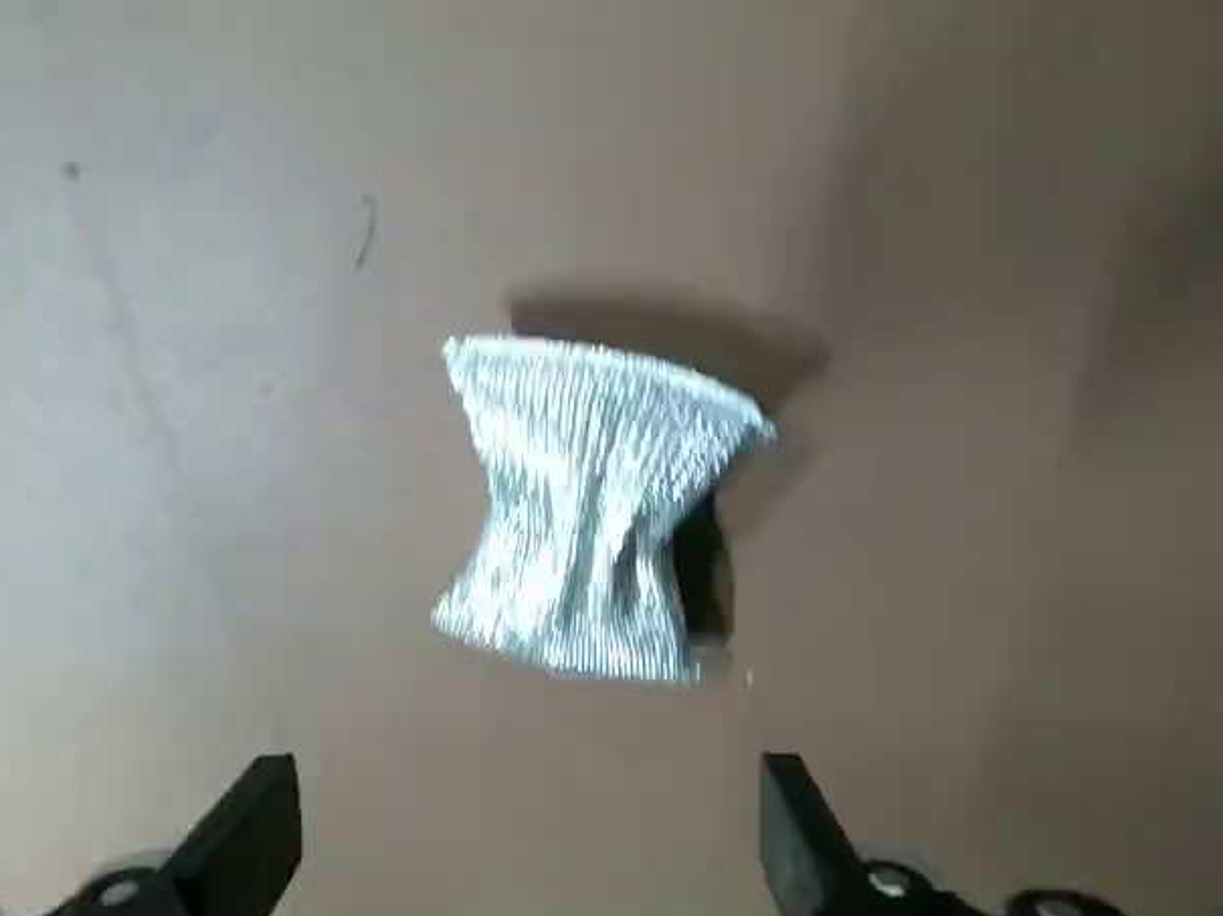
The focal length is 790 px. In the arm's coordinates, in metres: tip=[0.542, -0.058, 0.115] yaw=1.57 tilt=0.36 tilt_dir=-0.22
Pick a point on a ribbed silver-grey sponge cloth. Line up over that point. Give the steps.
Ribbed silver-grey sponge cloth: at (587, 506)
Where the gripper would land: (573, 544)
Error right in the image ≈ 0.004 m
Error up in the image ≈ 0.012 m
Image right, in the arm's axes = (cos(yaw), sin(yaw)) = (cos(1.57), sin(1.57)) = (0.001, 1.000)
Image up, in the arm's axes = (-sin(yaw), cos(yaw)) = (-1.000, 0.001)
Move = error right * image right + error up * image up = 0.004 * (0.001, 1.000) + 0.012 * (-1.000, 0.001) = (-0.012, 0.004) m
Target = tip + move = (0.542, -0.058) + (-0.012, 0.004) = (0.530, -0.054) m
Length of the move = sqrt((-0.012)^2 + 0.004^2) = 0.013 m
Lined up before the move (within 0.02 m)? 0.013 < 0.02, so yes
